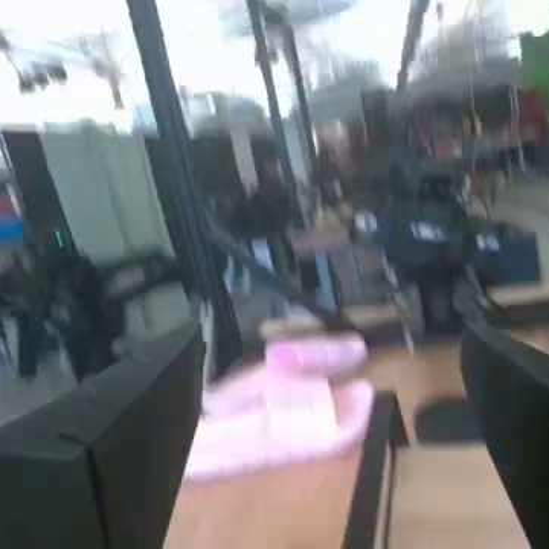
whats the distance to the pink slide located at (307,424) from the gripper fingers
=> 0.439 meters.
